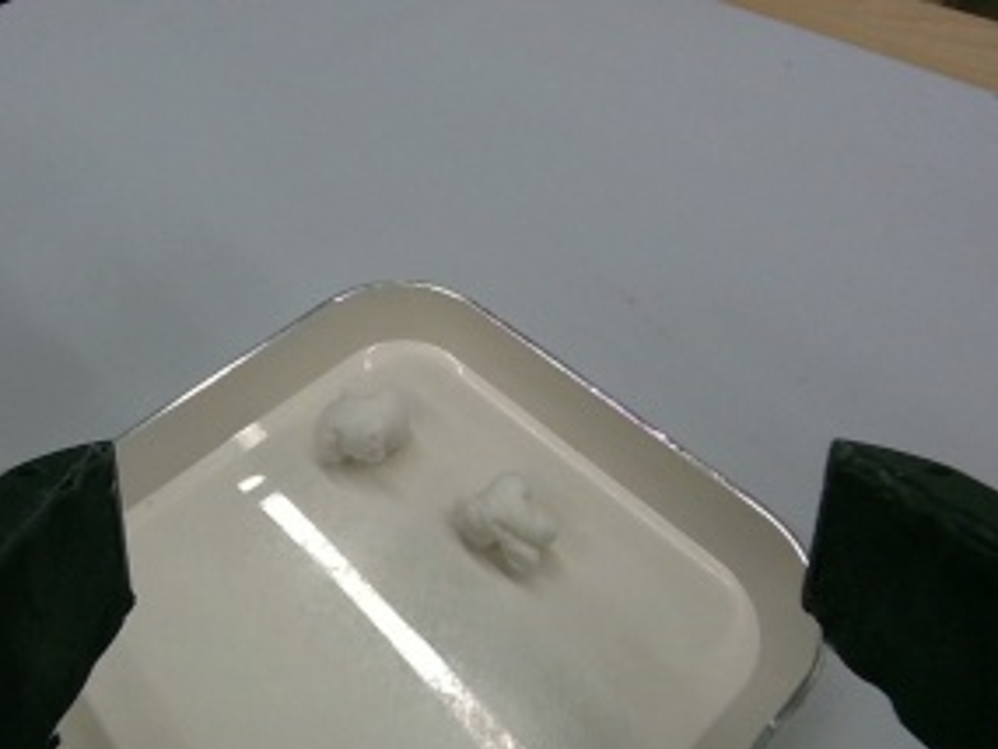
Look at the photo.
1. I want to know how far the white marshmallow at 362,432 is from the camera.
18.9 centimeters
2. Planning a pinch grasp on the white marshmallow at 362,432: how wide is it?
2.3 centimeters
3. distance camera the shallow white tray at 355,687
16.8 centimeters
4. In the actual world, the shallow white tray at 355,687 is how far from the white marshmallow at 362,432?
6.0 centimeters
